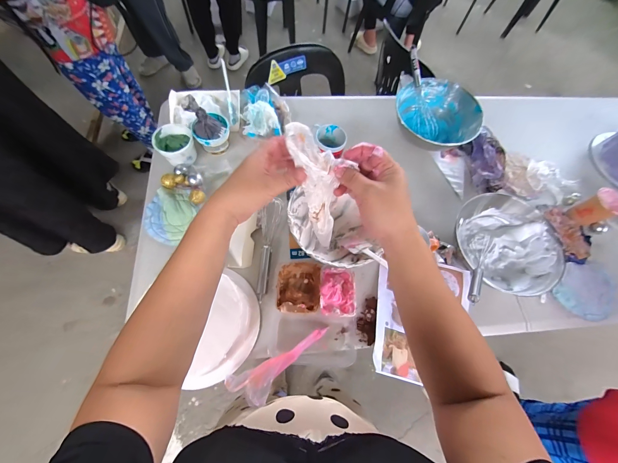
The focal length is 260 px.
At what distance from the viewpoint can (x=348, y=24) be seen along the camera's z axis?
211.5cm

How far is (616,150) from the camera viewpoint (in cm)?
79.9

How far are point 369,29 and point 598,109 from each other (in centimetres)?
159.8

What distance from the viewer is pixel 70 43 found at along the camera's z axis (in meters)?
0.889

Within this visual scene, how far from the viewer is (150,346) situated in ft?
0.883

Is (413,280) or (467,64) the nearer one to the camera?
(413,280)

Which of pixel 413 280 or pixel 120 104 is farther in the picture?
pixel 120 104

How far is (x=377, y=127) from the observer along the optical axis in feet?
2.483

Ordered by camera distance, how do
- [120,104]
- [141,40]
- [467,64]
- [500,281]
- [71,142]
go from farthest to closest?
[467,64] > [141,40] > [120,104] > [71,142] > [500,281]

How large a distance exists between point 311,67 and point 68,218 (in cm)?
111.8

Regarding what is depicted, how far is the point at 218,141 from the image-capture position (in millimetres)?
666

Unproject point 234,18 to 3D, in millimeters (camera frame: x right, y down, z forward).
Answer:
(-473, -1363, 1671)

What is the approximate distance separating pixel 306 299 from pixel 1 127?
1064 millimetres

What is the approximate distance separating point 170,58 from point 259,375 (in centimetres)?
202.9

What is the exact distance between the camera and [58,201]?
1010 millimetres

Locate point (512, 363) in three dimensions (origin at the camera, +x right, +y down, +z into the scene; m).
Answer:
(0.957, 0.620, 1.231)

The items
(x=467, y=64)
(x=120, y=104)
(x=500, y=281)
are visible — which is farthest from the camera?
(x=467, y=64)

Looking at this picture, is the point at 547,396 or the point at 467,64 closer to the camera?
the point at 547,396

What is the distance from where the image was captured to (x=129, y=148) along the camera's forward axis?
5.091ft

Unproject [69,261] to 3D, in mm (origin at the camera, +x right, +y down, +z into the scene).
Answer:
(-1159, 145, 1267)

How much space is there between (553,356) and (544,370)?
78 mm

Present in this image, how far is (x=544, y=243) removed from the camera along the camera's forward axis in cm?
61.8

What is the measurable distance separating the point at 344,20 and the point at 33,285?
2714mm
